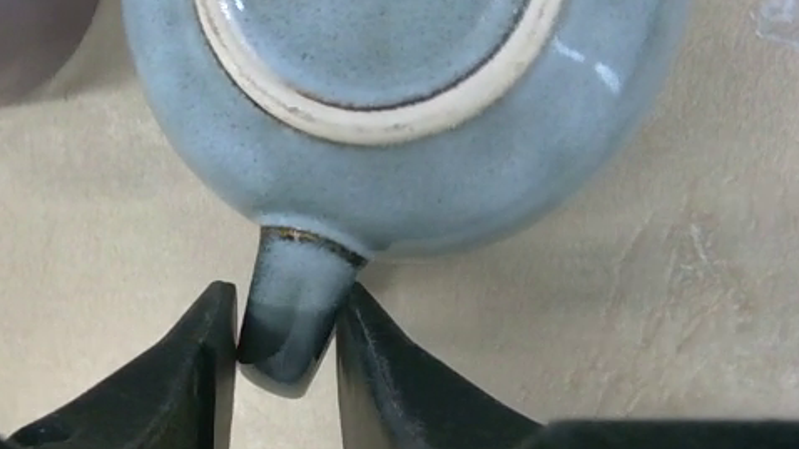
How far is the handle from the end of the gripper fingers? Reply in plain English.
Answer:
The handle lies roughly 3.2 cm from the fingertips.
